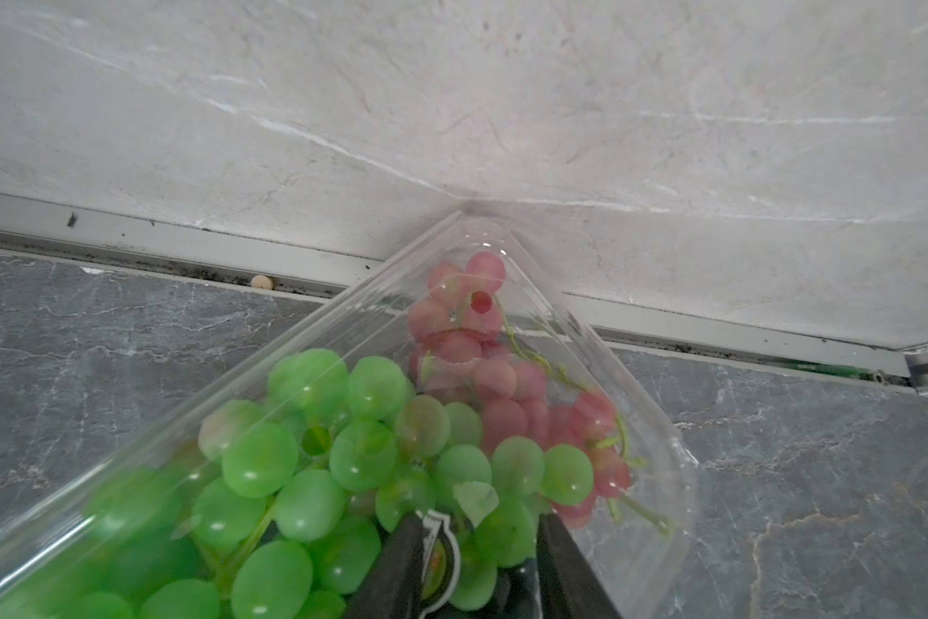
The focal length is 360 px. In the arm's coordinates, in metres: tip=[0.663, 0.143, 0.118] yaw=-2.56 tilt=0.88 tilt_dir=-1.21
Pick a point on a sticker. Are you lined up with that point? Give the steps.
Sticker: pixel (443, 558)
Going straight down, the gripper lands at: (439, 506)
Gap right in the picture ≈ -0.014 m
Gap up in the picture ≈ -0.003 m
Picture right, in the arm's axes = (cos(yaw), sin(yaw)) = (cos(-2.56), sin(-2.56)) = (-0.836, -0.549)
Picture up, in the arm's axes = (-sin(yaw), cos(yaw)) = (0.549, -0.836)
Move = gap right × picture right + gap up × picture up = -0.014 × (-0.836, -0.549) + (-0.003) × (0.549, -0.836) = (0.010, 0.010) m
Goal = tip + move = (0.663, 0.143) + (0.010, 0.010) = (0.673, 0.153) m
Length of the move = √(0.010² + 0.010²) = 0.014 m
Lined up (within 0.02 m)? 0.014 < 0.02, so yes
